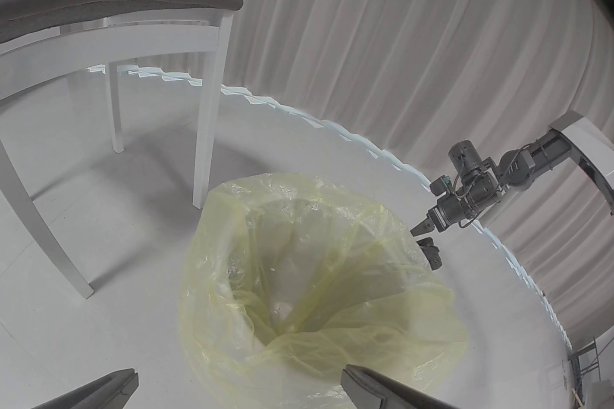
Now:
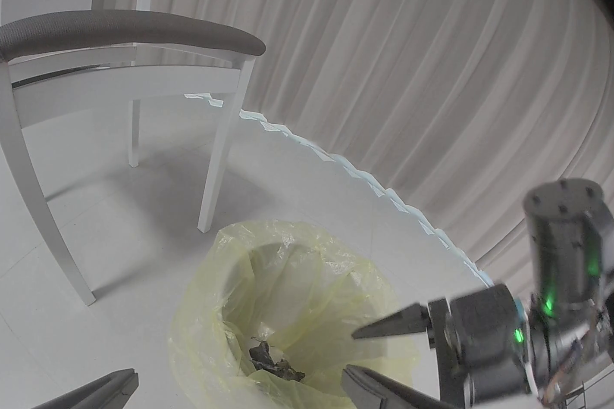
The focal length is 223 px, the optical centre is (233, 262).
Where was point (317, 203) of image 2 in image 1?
[314, 169]
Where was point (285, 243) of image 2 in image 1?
[286, 199]
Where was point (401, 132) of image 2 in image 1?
[392, 92]
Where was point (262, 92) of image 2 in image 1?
[243, 65]
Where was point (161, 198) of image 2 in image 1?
[151, 179]
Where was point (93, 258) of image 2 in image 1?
[87, 249]
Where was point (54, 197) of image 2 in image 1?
[40, 194]
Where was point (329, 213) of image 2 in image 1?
[327, 178]
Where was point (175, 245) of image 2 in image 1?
[170, 224]
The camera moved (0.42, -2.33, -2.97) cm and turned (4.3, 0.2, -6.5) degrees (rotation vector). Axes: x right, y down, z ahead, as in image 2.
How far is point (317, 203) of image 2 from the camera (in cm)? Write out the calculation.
In image 1: (314, 169)
Lens distortion: too large to triangulate
Depth ≈ 83.3 cm
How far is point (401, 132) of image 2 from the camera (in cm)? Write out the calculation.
In image 1: (392, 92)
Lens distortion: too large to triangulate
Depth ≈ 88.9 cm
